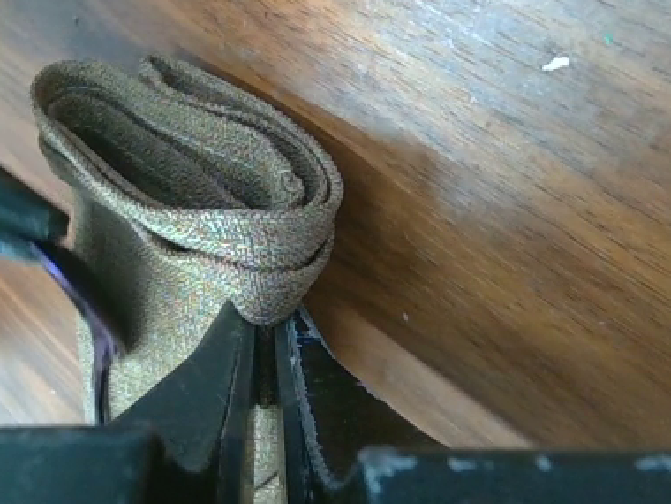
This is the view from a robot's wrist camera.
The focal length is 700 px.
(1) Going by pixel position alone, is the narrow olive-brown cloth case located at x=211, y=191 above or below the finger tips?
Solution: In the camera image, the narrow olive-brown cloth case located at x=211, y=191 is above the finger tips.
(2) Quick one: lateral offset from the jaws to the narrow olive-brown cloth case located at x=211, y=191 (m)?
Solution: 0.012 metres to the left.
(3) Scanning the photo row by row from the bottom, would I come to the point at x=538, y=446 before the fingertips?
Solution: Yes.
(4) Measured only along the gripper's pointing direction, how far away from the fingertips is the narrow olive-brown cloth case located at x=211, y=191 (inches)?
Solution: I'd say 0.7 inches.
